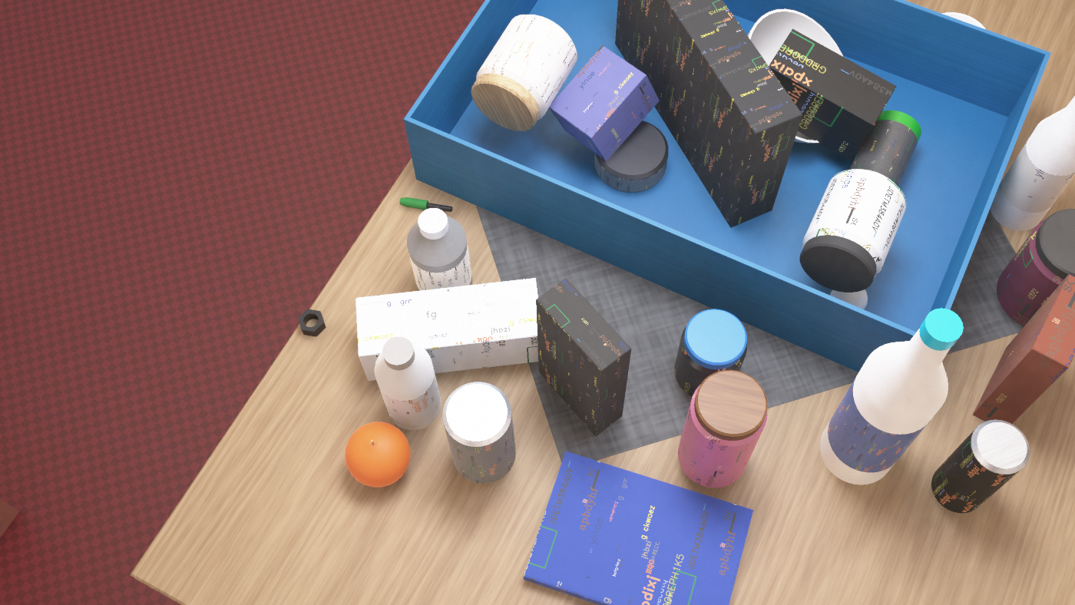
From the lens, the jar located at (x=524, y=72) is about 1221 millimeters away.
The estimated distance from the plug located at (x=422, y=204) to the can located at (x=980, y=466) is 659 millimeters.
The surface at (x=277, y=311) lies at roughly 2061 millimeters from the camera.
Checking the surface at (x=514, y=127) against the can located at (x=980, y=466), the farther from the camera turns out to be the surface at (x=514, y=127).
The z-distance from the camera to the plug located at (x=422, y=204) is 1311 millimeters.
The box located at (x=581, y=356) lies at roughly 1057 millimeters from the camera.
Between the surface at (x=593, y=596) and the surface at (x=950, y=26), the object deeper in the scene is the surface at (x=950, y=26).
